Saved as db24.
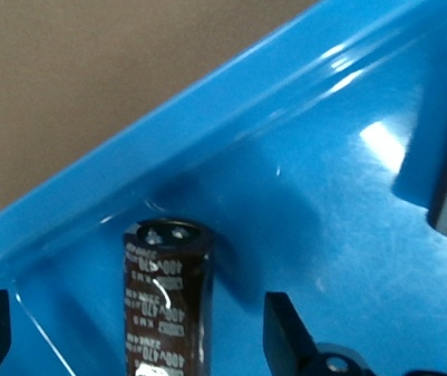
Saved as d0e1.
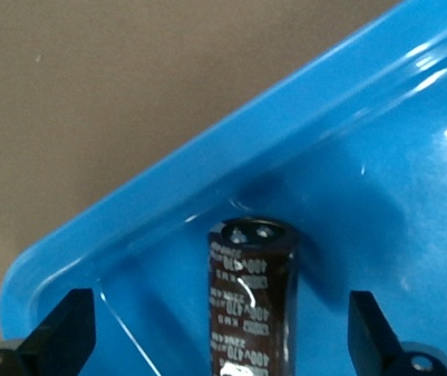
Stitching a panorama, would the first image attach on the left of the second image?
no
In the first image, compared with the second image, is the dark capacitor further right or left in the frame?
left
